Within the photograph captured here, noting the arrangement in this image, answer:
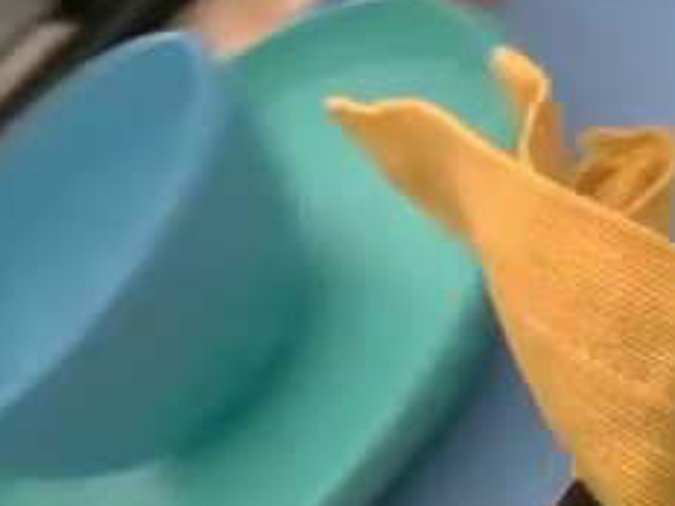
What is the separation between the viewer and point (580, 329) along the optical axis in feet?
0.295

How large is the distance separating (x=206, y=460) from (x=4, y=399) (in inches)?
3.35

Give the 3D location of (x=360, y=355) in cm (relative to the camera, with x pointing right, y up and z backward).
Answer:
(0.8, -3.1, -29.2)

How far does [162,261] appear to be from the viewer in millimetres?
247

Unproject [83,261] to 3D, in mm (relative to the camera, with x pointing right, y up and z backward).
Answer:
(-83, -4, -345)

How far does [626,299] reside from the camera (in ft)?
0.289

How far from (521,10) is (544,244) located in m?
0.282

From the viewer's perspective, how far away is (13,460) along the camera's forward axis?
26.1cm

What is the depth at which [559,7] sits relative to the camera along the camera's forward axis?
342mm

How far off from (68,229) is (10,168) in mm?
27

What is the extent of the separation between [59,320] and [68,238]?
28 mm

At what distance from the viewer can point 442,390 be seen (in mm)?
232

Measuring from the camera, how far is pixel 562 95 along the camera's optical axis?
0.309 meters

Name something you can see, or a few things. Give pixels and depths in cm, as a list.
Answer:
- napkin (653, 451): 8.5 cm

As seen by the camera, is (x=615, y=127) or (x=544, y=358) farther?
(x=615, y=127)

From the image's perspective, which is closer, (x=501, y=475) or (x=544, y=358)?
(x=544, y=358)

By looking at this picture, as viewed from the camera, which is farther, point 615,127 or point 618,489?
point 615,127

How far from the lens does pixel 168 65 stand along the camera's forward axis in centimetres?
31.9
